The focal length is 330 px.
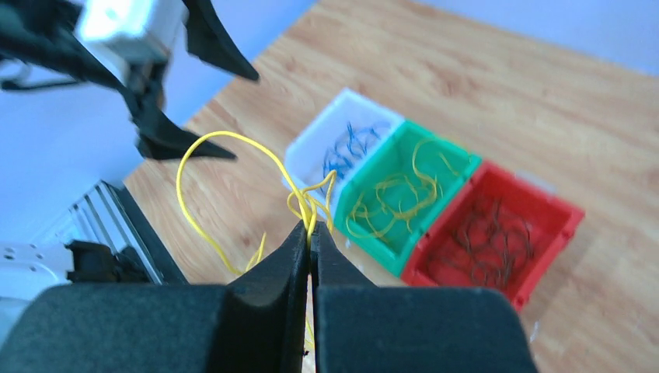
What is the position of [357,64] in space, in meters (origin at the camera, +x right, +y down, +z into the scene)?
(0.062, -0.241, 0.669)

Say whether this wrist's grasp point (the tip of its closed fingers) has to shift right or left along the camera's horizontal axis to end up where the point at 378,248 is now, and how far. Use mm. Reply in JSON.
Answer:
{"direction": "right", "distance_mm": 74}

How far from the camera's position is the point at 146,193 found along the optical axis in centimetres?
68.0

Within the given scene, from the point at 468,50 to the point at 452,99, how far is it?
0.367 feet

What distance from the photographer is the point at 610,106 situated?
47.8cm

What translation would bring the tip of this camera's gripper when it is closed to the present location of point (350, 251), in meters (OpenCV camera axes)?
(0.042, 0.080, 0.347)

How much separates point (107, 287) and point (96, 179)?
843 millimetres

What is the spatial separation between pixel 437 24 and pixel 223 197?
0.531 m

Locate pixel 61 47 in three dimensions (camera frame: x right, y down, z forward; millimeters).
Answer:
(-195, -101, 243)

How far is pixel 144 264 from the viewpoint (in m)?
0.599

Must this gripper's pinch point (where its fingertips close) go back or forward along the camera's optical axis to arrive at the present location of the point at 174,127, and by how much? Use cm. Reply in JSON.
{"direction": "forward", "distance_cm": 12.3}

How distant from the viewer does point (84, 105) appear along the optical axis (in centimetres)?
63.3

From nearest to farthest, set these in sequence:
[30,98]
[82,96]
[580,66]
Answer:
[580,66]
[30,98]
[82,96]

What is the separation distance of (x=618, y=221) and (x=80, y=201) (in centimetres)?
95.6

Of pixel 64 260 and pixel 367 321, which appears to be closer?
pixel 367 321

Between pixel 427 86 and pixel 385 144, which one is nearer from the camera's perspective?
pixel 385 144

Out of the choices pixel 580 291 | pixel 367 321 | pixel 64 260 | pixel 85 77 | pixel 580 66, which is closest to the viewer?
pixel 367 321

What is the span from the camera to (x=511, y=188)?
403mm

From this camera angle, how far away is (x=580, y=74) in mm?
513

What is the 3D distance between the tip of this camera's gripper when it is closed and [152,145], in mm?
210

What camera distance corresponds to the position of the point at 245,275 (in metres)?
0.084

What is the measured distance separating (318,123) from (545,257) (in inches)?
13.61

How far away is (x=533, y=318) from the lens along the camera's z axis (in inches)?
15.37

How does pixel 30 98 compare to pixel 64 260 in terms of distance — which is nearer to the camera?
pixel 64 260

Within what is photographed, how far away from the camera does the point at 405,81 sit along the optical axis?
2.003 feet

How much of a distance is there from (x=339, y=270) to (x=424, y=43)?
65.3 cm

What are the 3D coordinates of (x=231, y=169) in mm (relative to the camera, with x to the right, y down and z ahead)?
(-182, -30, 640)
